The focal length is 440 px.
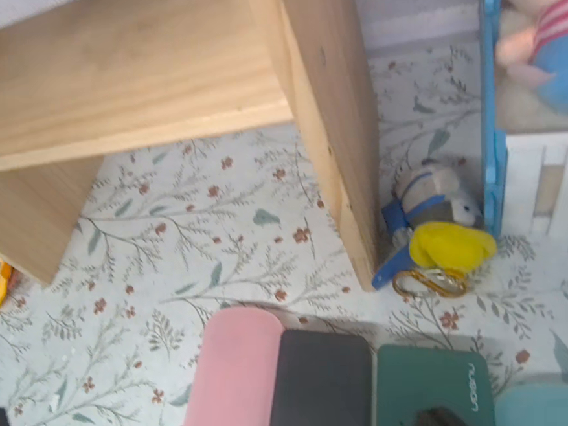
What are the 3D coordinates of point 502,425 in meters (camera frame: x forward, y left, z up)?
(0.313, -0.134, -0.125)

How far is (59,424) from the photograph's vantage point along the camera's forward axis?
40.4 centimetres

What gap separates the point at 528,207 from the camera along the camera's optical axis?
1.144ft

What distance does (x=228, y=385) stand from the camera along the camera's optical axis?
0.361m

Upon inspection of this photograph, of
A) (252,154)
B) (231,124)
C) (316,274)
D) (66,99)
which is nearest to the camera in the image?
(231,124)

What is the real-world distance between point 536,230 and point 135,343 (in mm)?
362

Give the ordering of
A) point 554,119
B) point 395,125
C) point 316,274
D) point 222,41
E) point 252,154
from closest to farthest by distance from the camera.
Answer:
point 222,41
point 554,119
point 316,274
point 395,125
point 252,154

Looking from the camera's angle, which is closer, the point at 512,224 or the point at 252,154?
the point at 512,224

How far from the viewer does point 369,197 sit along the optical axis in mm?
376

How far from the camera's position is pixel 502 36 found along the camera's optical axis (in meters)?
0.381

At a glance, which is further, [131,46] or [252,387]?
[252,387]

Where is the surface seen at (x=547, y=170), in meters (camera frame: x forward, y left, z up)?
(0.318, -0.168, 0.027)

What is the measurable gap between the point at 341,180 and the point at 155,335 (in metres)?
0.262

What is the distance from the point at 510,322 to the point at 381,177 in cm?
15.8

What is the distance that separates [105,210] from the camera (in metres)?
0.547

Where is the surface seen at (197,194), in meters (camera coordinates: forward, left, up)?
(0.511, 0.107, 0.022)

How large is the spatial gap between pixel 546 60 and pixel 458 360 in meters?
0.203

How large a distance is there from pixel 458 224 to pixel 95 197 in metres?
0.443

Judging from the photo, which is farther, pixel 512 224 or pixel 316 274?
pixel 316 274

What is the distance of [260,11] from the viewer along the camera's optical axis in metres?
0.177

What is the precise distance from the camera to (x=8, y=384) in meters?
0.445

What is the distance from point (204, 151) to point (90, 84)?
0.826ft

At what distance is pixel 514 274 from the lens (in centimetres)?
36.6
